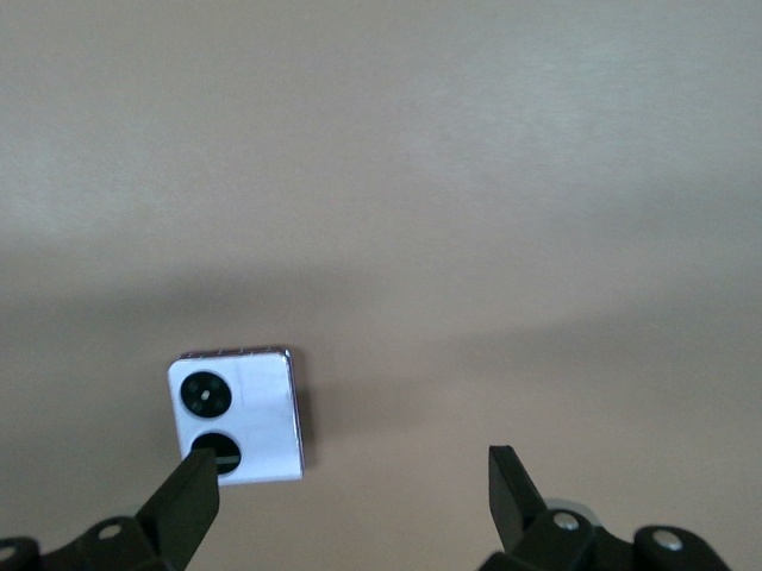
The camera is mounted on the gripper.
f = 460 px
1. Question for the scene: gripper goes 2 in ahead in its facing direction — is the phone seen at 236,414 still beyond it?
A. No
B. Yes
B.
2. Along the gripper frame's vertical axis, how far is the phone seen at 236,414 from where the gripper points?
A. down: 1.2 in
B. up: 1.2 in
A.
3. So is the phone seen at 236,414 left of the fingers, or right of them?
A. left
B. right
A.
